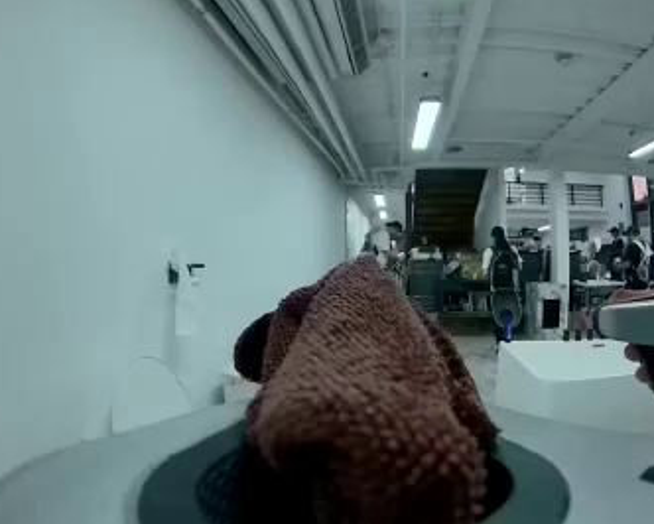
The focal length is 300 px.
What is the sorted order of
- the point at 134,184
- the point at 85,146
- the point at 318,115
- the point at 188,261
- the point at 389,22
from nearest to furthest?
the point at 85,146
the point at 134,184
the point at 188,261
the point at 389,22
the point at 318,115

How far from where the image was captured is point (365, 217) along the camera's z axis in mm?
5760

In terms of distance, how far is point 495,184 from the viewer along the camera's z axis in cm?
451.6

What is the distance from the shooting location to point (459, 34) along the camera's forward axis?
1.834 m

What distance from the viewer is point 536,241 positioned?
14.294ft

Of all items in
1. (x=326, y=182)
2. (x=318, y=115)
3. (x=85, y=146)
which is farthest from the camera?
(x=326, y=182)

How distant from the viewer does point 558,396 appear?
3.795ft

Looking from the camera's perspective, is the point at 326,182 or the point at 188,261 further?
the point at 326,182

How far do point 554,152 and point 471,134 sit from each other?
5.352 feet

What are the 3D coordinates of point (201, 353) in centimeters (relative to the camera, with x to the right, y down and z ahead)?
(-72.6, 53.2, 163.0)

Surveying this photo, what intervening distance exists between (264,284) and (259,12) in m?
1.937

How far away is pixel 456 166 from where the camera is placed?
14.763 feet

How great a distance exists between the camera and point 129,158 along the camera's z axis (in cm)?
109.1

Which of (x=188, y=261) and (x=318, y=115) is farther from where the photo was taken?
(x=318, y=115)

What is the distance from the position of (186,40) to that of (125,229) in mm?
1061

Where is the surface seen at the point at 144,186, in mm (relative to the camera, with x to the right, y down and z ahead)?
(-818, -331, 1198)

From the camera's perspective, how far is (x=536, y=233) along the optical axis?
4336mm

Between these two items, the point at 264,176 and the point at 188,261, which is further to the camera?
the point at 264,176

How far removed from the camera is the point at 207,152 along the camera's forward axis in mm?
1625

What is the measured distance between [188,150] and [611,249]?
6.012 meters

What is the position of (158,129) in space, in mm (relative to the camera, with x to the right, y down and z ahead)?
(-804, -618, 1232)

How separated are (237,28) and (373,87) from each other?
1.636 m

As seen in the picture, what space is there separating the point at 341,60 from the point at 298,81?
1.245 ft
